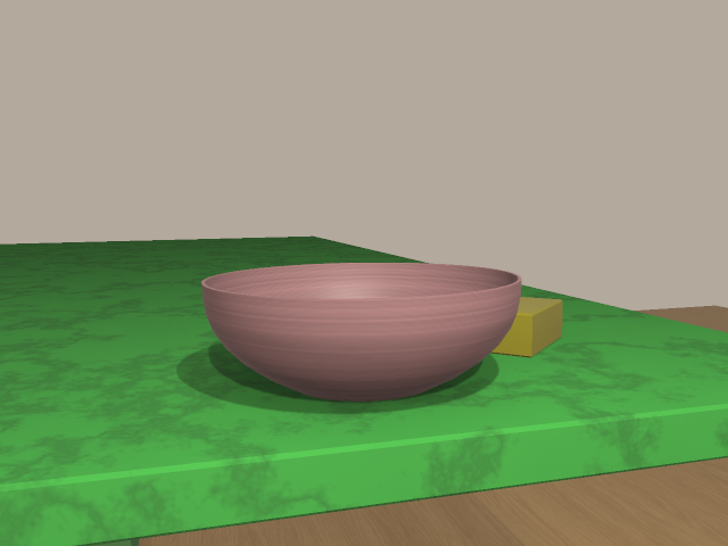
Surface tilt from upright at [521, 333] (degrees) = 0
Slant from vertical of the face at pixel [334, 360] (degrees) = 33
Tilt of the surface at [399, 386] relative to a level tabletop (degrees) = 36
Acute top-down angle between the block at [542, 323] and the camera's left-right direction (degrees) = 58
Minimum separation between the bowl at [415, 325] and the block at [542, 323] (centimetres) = 2.2
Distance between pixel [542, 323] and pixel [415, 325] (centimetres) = 19.1
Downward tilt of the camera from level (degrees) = 6
